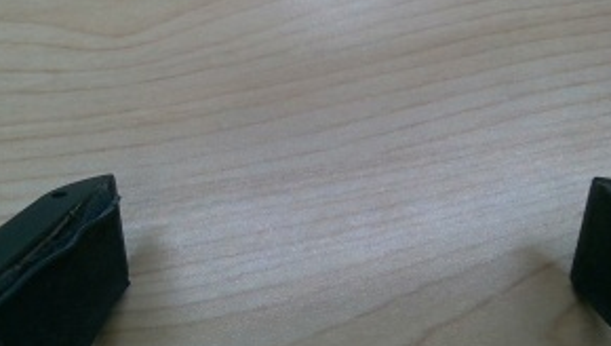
**Question:** What's the distance to point (x=247, y=228) from the camera position, in cm?
**Answer:** 11.1 centimeters.

**Question:** Give an estimate of the distance between point (x=135, y=138) and point (x=462, y=184). Report lengths in cm.
**Answer:** 8.6 centimeters.

**Question:** Report the depth value at point (x=451, y=323). Report lengths in cm.
**Answer:** 10.2 centimeters.

**Question:** Work out how far point (x=422, y=231) is from the camera's viewpoint. Report lengths in cm.
**Answer:** 11.1 centimeters.

**Question:** how far point (x=247, y=228) from point (x=491, y=243)
Report lengths in cm.
**Answer:** 5.9 centimeters.

**Question:** How long would a straight line from point (x=422, y=231) to point (x=451, y=323) be, in cm?
**Answer:** 2.2 centimeters.

**Question:** In this picture, how far from the camera is point (x=491, y=243), in cm?
**Answer:** 11.0 centimeters.

